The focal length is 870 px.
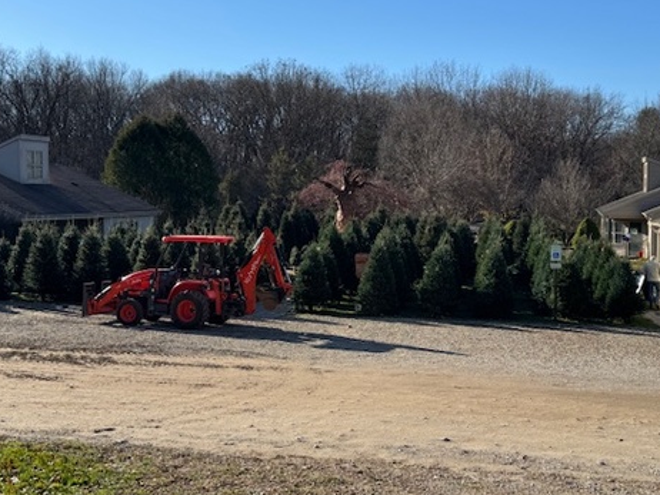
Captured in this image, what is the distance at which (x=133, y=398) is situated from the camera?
41.7ft

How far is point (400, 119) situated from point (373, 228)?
99.7 feet

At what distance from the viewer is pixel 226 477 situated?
8.03 meters

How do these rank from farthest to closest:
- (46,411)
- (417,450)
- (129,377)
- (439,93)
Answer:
1. (439,93)
2. (129,377)
3. (46,411)
4. (417,450)

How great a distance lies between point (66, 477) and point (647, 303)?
22.5 m

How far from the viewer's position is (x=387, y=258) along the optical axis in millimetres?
24165

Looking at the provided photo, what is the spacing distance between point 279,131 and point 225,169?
5504 millimetres

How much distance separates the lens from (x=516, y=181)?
56.4 meters

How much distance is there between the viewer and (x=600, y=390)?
1451 cm

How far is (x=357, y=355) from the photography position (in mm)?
17720

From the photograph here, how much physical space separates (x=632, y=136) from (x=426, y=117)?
18.6 m

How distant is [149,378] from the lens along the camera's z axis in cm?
1457

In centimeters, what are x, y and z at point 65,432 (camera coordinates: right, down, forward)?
(-306, 215, 1015)

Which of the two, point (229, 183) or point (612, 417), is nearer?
point (612, 417)

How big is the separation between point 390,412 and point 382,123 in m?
58.8

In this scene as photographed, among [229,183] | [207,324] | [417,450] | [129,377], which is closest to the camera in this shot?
[417,450]

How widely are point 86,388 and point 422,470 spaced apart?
675 centimetres

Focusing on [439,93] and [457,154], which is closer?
[457,154]

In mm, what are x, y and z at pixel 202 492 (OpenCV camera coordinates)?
(-1093, 2102, 7468)

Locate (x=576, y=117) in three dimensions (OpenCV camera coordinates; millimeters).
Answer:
(19645, -10366, 68785)

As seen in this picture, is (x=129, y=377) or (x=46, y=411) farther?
(x=129, y=377)

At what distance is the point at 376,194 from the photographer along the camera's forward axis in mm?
44300

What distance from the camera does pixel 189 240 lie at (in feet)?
65.9
